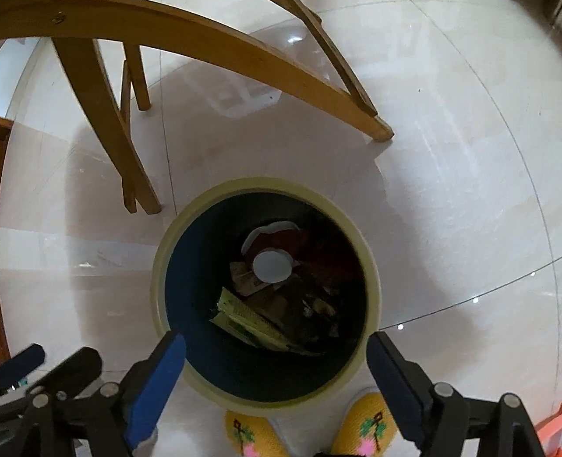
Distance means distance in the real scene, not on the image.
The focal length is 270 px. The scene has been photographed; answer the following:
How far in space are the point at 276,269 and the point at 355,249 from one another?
0.13 m

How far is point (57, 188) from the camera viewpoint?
716mm

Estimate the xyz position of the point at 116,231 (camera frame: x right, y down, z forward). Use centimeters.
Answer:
(-42.1, -0.3, 59.8)

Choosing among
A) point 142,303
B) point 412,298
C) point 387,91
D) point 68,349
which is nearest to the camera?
point 412,298

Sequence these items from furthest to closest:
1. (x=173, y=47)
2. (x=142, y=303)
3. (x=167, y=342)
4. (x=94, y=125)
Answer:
(x=142, y=303), (x=94, y=125), (x=173, y=47), (x=167, y=342)

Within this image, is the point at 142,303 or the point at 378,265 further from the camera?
the point at 142,303

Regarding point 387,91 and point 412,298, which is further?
point 387,91

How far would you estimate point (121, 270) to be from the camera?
580 millimetres

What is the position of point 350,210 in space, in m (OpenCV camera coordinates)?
(0.122, -0.032, 0.459)

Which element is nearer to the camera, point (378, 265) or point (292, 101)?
point (378, 265)

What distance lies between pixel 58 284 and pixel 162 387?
923 mm

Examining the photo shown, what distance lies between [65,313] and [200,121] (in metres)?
0.73

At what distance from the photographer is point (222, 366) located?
0.924 feet

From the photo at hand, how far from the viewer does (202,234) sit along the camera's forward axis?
0.30 m

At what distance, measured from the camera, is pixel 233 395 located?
0.24m

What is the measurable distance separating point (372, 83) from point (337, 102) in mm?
256

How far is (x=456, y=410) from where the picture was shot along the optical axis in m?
0.06

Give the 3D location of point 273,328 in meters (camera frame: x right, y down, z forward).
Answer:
(-0.009, 0.122, 0.313)

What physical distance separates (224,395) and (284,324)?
129mm

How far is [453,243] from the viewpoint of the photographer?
1.335ft

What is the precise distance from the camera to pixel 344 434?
35.7cm

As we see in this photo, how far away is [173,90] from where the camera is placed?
61.1 cm

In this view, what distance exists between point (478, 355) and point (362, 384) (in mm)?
238
